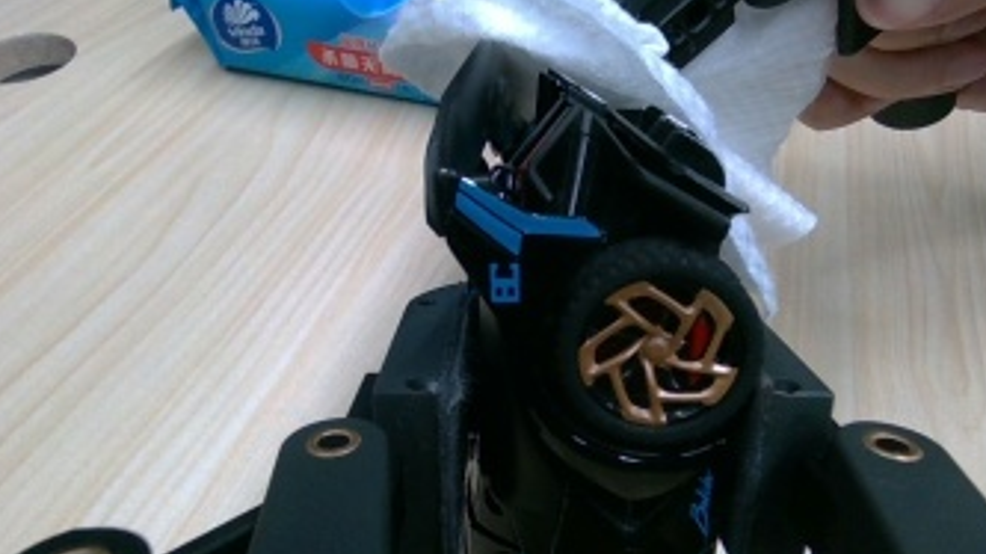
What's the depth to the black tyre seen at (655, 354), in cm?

7.5 centimetres

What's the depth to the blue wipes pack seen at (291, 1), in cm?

28.4 centimetres

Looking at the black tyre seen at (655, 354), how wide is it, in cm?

2.5 centimetres

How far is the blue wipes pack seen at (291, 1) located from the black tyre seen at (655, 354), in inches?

10.8 inches

